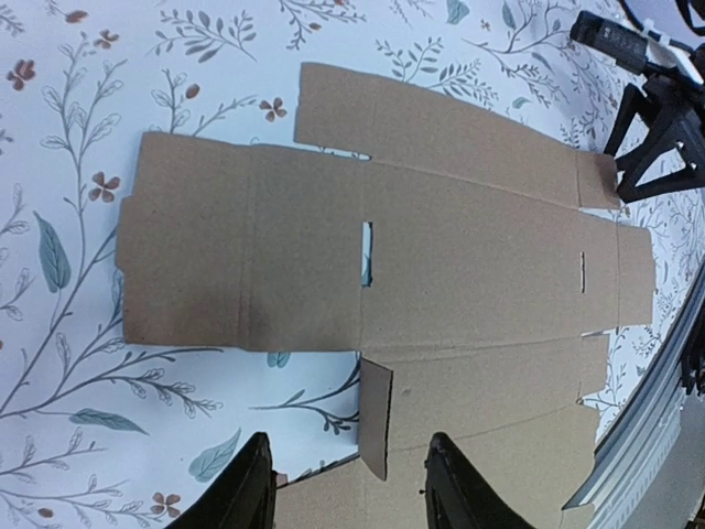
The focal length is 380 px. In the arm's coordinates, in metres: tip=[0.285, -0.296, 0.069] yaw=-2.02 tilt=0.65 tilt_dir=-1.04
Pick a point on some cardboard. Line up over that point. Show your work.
Cardboard: pixel (496, 276)
Where the gripper would land: (289, 392)
Offset right in the picture ≈ 0.118 m
Offset up in the picture ≈ 0.052 m
Picture right, in the arm's axes = (cos(yaw), sin(yaw)) = (cos(-2.02), sin(-2.02)) = (-0.434, -0.901)
Picture up, in the arm's axes = (-sin(yaw), cos(yaw)) = (0.901, -0.434)
Move = offset right · picture right + offset up · picture up = 0.118 · (-0.434, -0.901) + 0.052 · (0.901, -0.434) = (-0.004, -0.129) m
Target = tip + move = (0.285, -0.296) + (-0.004, -0.129) = (0.281, -0.425) m
Distance to move = √((-0.004)² + (-0.129)²) = 0.129 m
Lined up before the move (within 0.02 m)? 0.129 ≥ 0.02, so no
